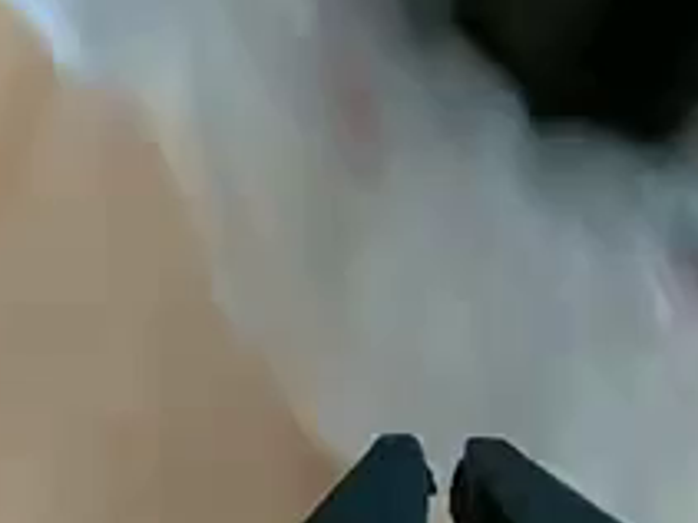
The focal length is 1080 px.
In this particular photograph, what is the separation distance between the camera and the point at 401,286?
19.9cm

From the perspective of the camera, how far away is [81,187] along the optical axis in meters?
0.203

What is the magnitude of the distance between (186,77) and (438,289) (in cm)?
6.4

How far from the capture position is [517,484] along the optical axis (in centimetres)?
9.2

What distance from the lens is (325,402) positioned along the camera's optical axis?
0.193 m

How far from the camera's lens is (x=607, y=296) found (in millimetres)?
200

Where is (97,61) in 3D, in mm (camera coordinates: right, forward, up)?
(-49, 211, 38)

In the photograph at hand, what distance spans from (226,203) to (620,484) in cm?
8.9

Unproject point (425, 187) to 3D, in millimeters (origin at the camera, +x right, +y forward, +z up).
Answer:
(15, 206, 14)

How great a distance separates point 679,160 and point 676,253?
0.022 m

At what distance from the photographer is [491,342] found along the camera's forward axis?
0.196m

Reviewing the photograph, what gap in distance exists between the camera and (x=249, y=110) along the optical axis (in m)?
0.210

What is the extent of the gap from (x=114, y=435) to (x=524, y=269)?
0.264ft

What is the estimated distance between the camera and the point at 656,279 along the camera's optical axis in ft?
0.664

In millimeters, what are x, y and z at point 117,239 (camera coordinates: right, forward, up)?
(-43, 200, 4)

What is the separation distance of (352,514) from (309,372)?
110 mm

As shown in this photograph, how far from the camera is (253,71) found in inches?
8.34
